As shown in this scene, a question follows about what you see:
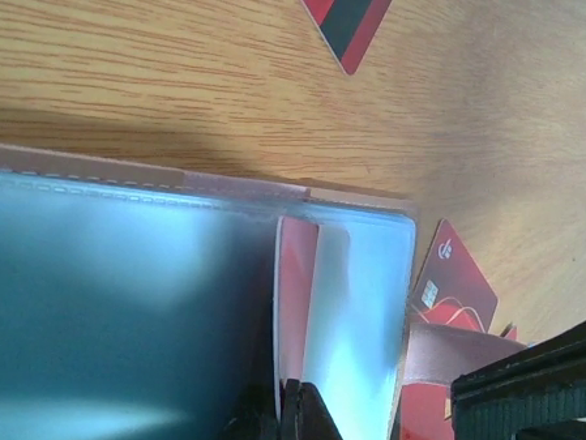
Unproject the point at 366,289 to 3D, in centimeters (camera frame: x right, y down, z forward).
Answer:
(2.0, 1.9, 13.9)

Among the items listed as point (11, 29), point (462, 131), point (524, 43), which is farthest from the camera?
point (524, 43)

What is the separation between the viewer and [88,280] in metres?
0.074

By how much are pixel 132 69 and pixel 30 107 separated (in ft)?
0.060

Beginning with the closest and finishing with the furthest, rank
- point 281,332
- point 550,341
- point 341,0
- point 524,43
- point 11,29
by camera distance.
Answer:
point 11,29
point 281,332
point 341,0
point 550,341
point 524,43

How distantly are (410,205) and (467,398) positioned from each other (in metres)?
0.060

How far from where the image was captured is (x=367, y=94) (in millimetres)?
138

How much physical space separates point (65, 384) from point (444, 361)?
130 millimetres

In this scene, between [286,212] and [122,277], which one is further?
[286,212]

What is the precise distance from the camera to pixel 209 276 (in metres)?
0.093

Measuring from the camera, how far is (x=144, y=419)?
3.32 inches

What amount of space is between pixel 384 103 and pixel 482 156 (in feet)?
0.258

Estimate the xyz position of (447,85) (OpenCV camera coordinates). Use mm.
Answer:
(51, -45, 173)

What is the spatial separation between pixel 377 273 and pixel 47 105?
9.7cm

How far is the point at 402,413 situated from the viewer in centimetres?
18.1

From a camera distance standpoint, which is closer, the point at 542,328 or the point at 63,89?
the point at 63,89

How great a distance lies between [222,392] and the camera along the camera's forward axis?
9.8 cm

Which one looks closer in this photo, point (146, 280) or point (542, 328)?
point (146, 280)

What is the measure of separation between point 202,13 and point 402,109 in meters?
0.077

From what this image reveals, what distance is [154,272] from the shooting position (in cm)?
8.3

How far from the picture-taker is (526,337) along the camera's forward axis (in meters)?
0.298

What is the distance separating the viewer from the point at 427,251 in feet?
0.592

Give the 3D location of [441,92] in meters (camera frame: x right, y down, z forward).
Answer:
(0.049, -0.042, 0.171)
